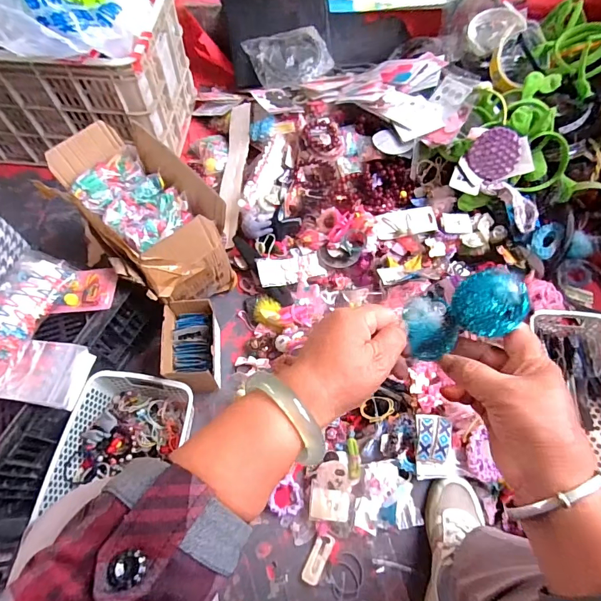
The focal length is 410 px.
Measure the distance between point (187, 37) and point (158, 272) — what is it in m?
0.833

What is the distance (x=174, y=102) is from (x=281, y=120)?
0.920 feet

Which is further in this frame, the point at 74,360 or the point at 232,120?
the point at 232,120

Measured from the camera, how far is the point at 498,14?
1.031 metres

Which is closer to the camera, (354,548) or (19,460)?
(19,460)

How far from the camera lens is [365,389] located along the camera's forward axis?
0.283m

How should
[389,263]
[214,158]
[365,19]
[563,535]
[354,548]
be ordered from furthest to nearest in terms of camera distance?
[365,19]
[214,158]
[389,263]
[354,548]
[563,535]

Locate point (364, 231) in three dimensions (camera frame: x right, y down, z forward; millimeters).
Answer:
(141, -152, 895)

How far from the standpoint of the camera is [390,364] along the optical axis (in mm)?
292

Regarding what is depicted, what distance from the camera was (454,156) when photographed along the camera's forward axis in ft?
2.987

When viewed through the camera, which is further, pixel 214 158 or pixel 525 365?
pixel 214 158

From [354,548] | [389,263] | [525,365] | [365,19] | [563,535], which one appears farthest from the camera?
[365,19]

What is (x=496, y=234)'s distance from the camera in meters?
0.897

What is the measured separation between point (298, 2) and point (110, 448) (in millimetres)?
1187

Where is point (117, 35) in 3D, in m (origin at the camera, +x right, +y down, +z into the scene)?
(-0.343, -0.496, 0.762)

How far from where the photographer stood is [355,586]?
66.5cm

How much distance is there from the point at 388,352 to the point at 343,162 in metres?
0.722

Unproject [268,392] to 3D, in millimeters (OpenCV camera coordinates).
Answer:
(-22, 62, 277)

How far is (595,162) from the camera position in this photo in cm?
91.7

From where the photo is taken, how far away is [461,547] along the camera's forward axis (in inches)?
23.63

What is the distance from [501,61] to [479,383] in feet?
3.273

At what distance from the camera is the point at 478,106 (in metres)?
0.907

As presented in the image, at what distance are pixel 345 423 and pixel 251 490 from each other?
0.528 m
